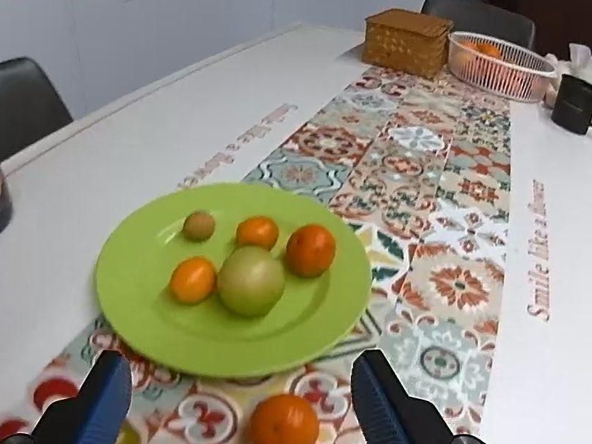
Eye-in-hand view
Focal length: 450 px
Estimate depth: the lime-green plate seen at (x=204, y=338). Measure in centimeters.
About 30.9 centimeters
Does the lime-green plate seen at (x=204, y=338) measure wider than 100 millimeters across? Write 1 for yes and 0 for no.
1
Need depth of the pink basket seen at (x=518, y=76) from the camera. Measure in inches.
About 28.1 inches
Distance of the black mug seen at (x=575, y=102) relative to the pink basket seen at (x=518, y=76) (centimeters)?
About 12.9 centimeters
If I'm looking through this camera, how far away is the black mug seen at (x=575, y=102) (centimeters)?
About 63.5 centimeters
